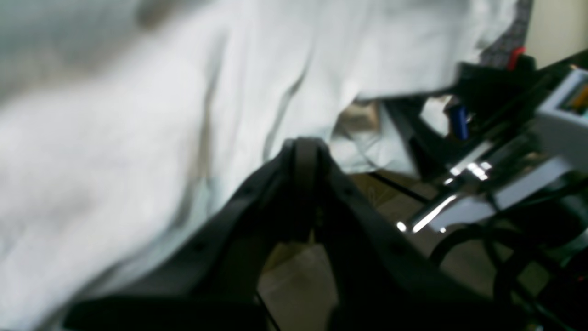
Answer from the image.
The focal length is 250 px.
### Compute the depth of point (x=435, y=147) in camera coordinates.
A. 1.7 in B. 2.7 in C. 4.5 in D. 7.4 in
D

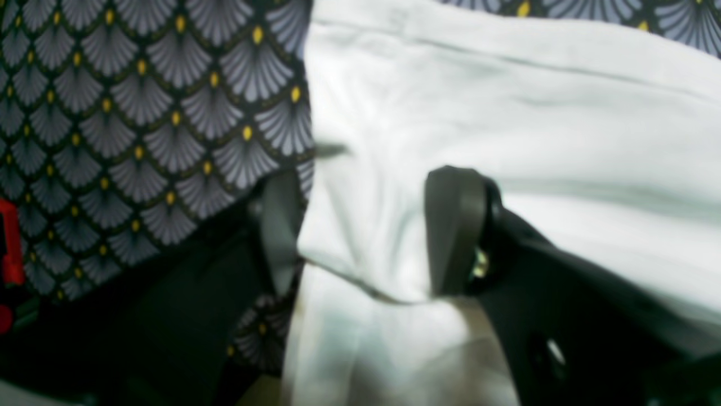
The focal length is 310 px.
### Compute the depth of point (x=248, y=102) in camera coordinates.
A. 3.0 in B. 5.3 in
B

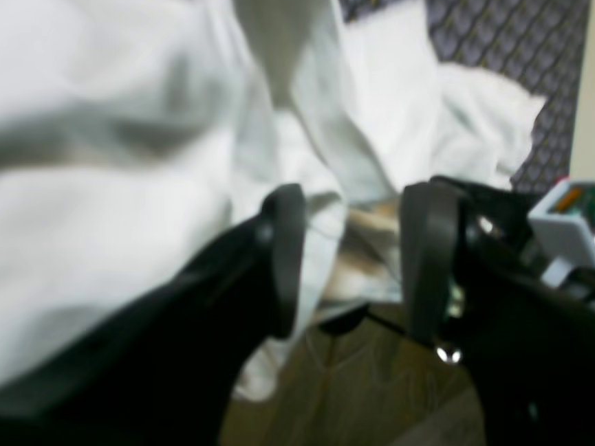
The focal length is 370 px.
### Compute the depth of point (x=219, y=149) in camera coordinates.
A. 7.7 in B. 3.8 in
A

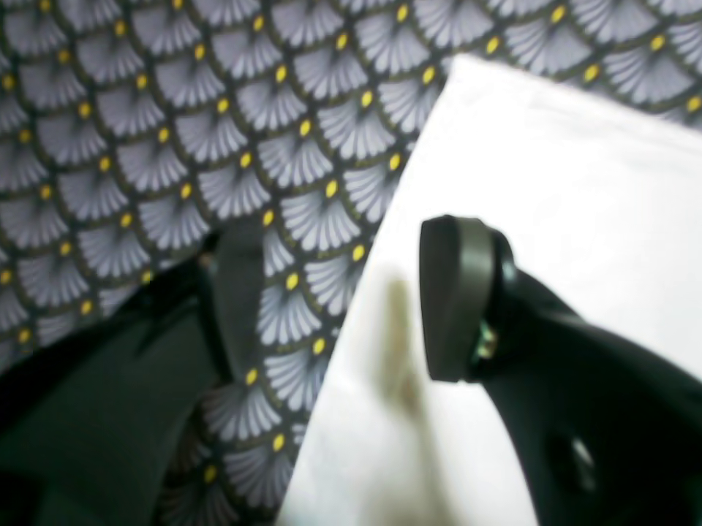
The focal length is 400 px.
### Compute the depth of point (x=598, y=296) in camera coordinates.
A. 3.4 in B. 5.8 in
B

